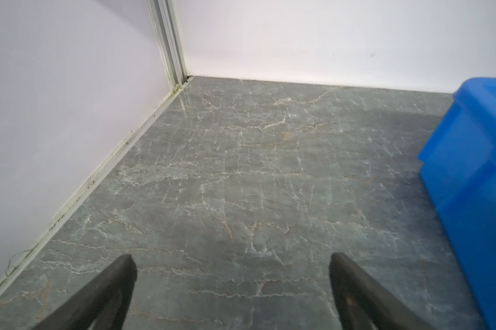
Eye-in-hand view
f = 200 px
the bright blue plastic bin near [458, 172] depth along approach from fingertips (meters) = 0.075
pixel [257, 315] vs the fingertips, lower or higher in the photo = lower
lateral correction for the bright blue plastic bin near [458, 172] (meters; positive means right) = 0.193
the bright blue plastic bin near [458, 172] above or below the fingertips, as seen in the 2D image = above
